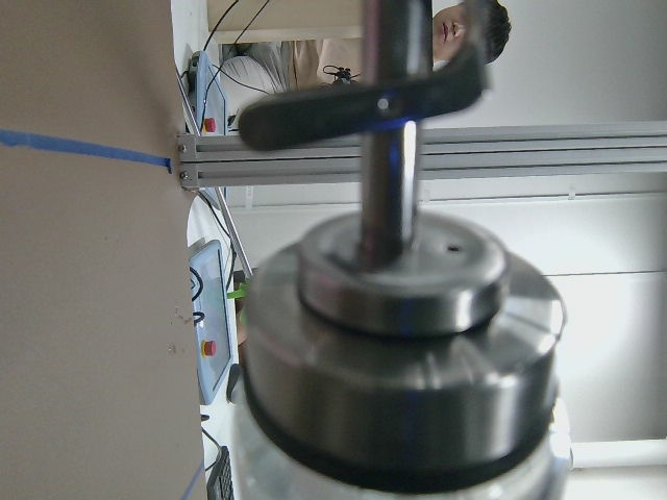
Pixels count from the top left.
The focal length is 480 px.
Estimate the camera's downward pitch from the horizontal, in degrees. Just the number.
1
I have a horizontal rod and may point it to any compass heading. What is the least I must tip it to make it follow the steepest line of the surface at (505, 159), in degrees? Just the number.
88
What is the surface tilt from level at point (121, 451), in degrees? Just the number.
0
